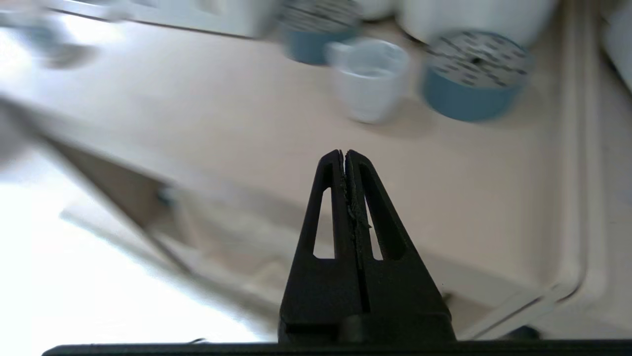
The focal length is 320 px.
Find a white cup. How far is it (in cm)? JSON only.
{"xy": [369, 62], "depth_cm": 38.4}
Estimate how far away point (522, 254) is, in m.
0.282
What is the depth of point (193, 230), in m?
0.814
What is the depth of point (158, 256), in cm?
107.5
